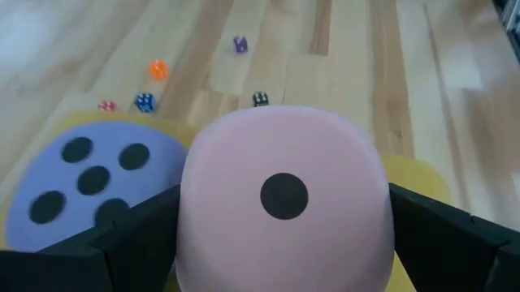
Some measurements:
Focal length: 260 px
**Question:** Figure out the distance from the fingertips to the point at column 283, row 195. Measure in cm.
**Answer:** 1.9 centimetres.

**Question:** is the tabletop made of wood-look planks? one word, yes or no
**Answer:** Yes

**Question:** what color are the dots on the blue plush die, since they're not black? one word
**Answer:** Black

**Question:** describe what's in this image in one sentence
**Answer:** A black gripper holds a large pink plush die with one black dot, with a blue plush die on yellow material and several small colored dice on a wooden surface behind it.

